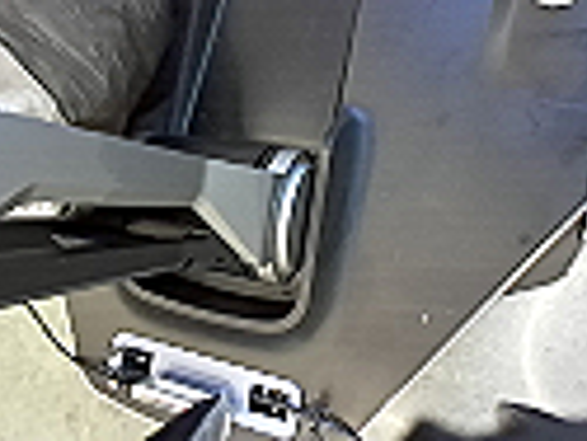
**Depth reading at point x=481, y=58?
a) 62.0 centimeters
b) 22.7 centimeters
c) 37.5 centimeters**
c

**Tell me the distance from the viewpoint to point x=363, y=35.
a) 12.4 centimeters
b) 6.8 centimeters
c) 22.5 centimeters
d) 41.0 centimeters**
d

**I want to know how far point x=147, y=49 is from point x=406, y=91.
a) 25.5 centimeters
b) 11.9 centimeters
c) 54.6 centimeters**
a

**Straight-line distance, point x=223, y=326 to point x=363, y=35?
a) 31.8 centimeters
b) 66.5 centimeters
c) 138.7 centimeters**
a

**Tell me the distance from the viewpoint to point x=21, y=419.
a) 21.0 centimeters
b) 94.9 centimeters
c) 44.7 centimeters**
b

